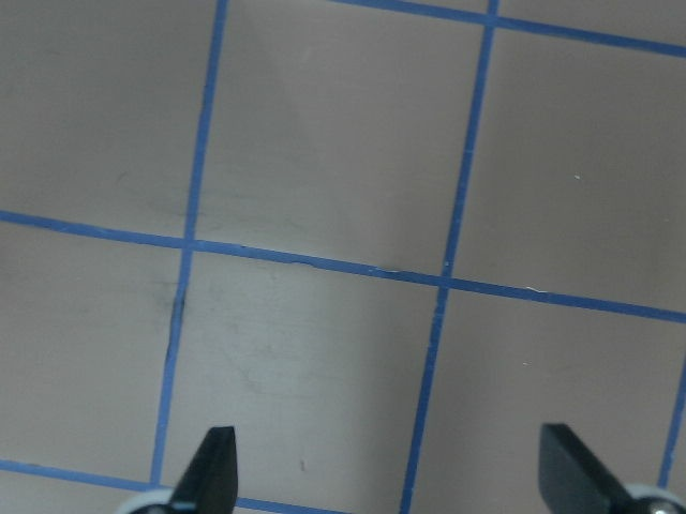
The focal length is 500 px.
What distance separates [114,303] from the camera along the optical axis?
0.462 meters

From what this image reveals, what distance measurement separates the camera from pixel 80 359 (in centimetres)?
46.6

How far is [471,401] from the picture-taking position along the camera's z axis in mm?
467

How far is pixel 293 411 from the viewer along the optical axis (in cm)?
46.9

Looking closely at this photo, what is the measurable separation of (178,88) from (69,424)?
33.3cm

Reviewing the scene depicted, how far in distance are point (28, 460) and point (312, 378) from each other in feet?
0.935

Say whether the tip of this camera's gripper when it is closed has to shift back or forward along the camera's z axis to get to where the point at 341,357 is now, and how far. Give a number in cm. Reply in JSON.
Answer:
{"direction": "forward", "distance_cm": 30.5}

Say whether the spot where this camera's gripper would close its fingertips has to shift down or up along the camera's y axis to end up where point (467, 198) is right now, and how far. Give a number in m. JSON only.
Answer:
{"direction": "up", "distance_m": 0.111}

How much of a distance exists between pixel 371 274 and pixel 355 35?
21.7 cm

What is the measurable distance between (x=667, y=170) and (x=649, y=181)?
1.9 centimetres

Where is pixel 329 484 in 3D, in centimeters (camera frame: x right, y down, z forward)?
(-1.7, 21.8, 47.3)

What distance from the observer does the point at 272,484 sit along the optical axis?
0.473 metres

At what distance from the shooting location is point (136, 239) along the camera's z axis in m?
0.458

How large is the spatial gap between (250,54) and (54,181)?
0.215 m

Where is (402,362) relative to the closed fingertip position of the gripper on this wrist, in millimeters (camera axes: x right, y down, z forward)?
(39, 41, 305)

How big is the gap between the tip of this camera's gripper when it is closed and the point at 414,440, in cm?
33.5

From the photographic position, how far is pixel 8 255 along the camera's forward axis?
0.460m

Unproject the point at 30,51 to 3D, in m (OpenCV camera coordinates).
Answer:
(-0.288, -0.186, 0.447)

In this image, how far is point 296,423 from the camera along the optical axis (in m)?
0.469

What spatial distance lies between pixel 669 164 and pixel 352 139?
29.2 centimetres

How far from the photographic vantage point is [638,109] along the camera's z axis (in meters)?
0.449

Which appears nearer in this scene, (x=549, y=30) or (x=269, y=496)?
(x=549, y=30)

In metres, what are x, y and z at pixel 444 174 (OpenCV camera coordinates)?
(0.088, -0.075, 0.454)
